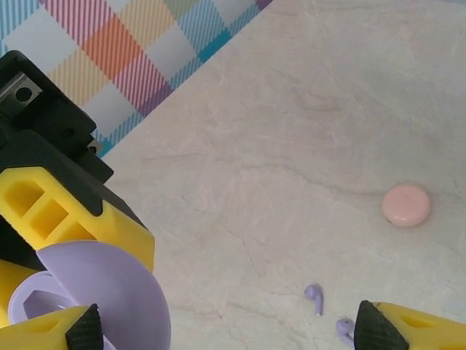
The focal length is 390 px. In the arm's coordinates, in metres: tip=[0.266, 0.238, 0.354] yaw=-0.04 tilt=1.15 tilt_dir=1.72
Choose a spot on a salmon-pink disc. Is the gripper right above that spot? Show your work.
Salmon-pink disc: pixel (406, 206)
Going straight down, the gripper lands: below the picture
Gap right in the picture ≈ 0.076 m
Gap up in the picture ≈ 0.206 m
Picture right, in the arm's axes = (cos(yaw), sin(yaw)) = (cos(-0.04), sin(-0.04)) = (0.999, -0.040)
Picture up, in the arm's axes = (-sin(yaw), cos(yaw)) = (0.040, 0.999)
Move = gap right × picture right + gap up × picture up = 0.076 × (0.999, -0.040) + 0.206 × (0.040, 0.999) = (0.084, 0.203) m
New position = tip + move = (0.266, 0.238) + (0.084, 0.203) = (0.350, 0.441) m
Distance to move = √(0.084² + 0.203²) = 0.220 m
Lined up (within 0.02 m)? 0.220 ≥ 0.02, so no
